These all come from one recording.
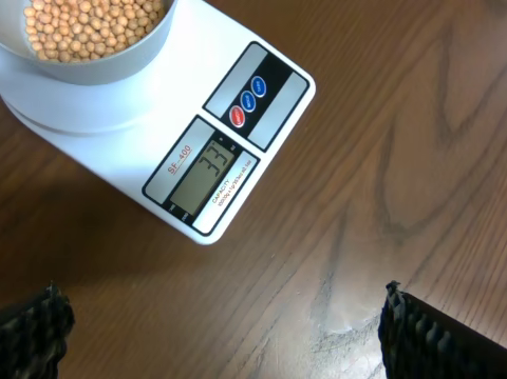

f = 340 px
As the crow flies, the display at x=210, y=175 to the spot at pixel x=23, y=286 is fifteen centimetres.
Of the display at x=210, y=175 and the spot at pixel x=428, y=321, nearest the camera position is the spot at pixel x=428, y=321.
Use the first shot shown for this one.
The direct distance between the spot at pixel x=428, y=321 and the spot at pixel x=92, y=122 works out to twenty-one centimetres.
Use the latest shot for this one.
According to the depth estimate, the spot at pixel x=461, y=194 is twenty-eight centimetres from the camera.
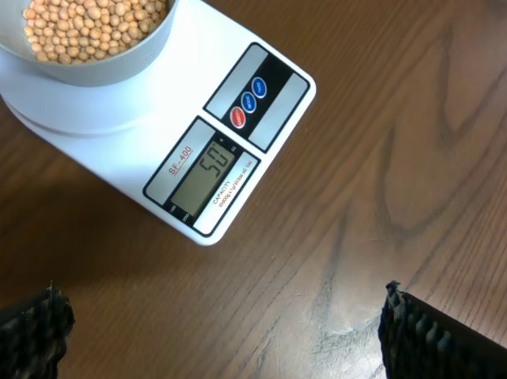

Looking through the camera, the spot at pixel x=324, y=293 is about twenty-five centimetres away.
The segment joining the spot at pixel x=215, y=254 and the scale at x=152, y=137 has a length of nine centimetres.
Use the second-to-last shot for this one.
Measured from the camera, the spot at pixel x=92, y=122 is twenty-one centimetres away.
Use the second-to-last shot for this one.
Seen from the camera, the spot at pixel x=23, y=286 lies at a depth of twenty-two centimetres.
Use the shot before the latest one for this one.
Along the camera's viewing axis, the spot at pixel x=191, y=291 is twenty-four centimetres out.
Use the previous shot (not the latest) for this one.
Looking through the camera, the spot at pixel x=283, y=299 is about twenty-five centimetres away.
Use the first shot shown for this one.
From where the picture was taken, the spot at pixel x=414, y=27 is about thirty-one centimetres away.
